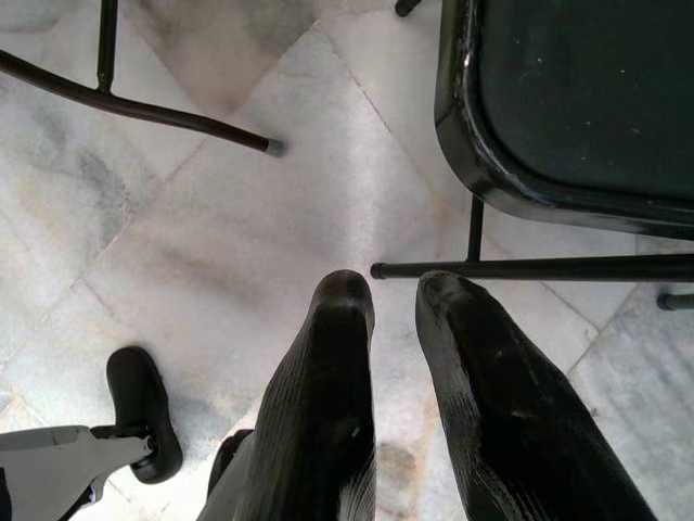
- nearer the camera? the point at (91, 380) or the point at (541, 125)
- The point at (541, 125)
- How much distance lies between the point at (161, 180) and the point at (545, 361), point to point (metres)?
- 0.684 m
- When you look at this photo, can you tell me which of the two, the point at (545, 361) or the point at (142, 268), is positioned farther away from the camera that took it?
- The point at (142, 268)
